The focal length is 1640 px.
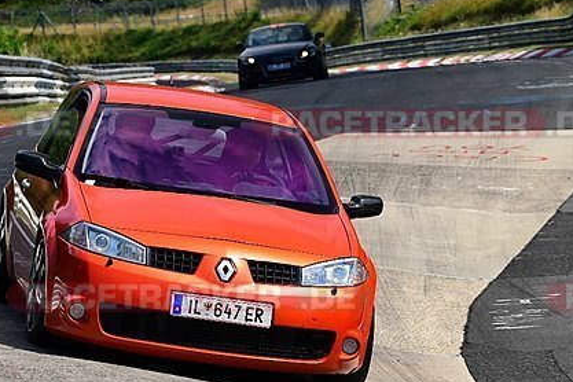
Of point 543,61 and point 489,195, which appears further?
point 543,61

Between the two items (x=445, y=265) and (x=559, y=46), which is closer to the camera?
(x=445, y=265)

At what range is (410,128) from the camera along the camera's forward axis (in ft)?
76.9

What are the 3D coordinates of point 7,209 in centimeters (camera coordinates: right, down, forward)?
(-181, 12, 1060)

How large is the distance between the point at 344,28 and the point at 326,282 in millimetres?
55454

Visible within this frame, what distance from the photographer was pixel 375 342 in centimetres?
1118

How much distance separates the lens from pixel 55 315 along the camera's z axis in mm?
8587

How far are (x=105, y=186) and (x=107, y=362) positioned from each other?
3.47 ft

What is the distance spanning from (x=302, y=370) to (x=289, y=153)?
173 centimetres

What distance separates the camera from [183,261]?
8547mm

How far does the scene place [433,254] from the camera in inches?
568

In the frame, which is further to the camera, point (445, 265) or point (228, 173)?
point (445, 265)

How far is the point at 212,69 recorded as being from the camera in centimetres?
6424

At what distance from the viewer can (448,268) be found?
13.9m

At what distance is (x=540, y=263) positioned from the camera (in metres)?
14.0

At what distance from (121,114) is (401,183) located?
8666 millimetres

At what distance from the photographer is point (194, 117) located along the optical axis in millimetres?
10032

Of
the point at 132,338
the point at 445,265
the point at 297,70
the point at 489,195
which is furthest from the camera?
the point at 297,70

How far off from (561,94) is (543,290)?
1361cm

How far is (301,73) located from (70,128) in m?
25.5

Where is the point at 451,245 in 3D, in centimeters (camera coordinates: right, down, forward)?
(148, 49, 1488)

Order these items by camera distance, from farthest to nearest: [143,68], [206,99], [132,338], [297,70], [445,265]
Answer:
1. [143,68]
2. [297,70]
3. [445,265]
4. [206,99]
5. [132,338]

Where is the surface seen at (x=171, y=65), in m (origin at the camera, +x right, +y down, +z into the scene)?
(-4.73, -5.16, 67.06)
